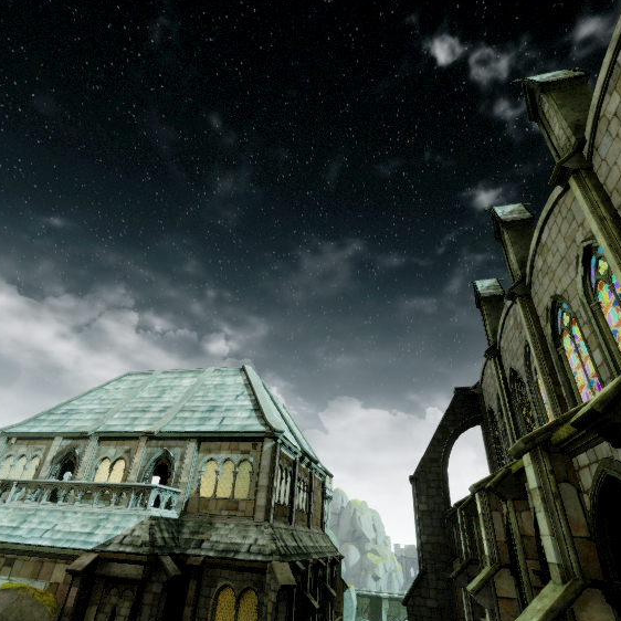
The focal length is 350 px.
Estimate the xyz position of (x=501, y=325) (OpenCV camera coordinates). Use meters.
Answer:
(10.12, 0.85, 18.89)

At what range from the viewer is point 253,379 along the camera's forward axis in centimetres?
2352

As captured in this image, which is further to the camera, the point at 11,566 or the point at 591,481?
the point at 11,566

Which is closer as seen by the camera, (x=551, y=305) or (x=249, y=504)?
(x=551, y=305)

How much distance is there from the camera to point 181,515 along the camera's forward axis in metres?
16.9

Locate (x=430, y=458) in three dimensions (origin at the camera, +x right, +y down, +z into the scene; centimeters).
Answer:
(779, 968, 2273)

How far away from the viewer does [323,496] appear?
1075 inches

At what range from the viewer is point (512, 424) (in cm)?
1754

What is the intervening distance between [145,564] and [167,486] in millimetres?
3629

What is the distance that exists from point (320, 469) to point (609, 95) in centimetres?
2559

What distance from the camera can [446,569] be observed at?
1922 centimetres

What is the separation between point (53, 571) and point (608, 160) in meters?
23.6

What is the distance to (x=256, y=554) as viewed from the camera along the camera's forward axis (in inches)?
565

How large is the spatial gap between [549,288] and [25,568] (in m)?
23.6

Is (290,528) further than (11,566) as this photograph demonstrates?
Yes

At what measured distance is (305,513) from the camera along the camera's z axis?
22.5m

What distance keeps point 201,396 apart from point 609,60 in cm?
2322

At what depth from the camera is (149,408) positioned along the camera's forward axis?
2228cm

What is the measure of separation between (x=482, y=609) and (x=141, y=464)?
681 inches

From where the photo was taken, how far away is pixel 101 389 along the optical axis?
85.5 feet

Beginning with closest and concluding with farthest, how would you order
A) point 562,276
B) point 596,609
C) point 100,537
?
point 596,609 < point 562,276 < point 100,537

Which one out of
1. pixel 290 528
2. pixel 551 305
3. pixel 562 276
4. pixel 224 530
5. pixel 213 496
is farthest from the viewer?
pixel 290 528

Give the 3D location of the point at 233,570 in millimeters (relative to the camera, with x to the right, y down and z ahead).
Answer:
(-3221, 10890, 14297)
